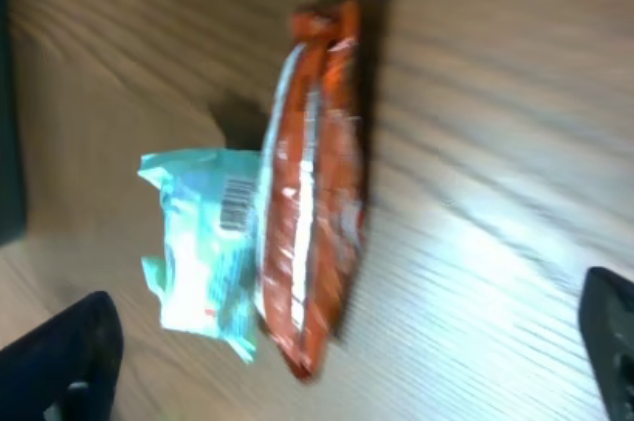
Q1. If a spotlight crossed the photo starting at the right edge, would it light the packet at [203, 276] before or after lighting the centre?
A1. After

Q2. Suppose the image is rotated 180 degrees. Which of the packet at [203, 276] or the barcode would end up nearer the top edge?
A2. The packet

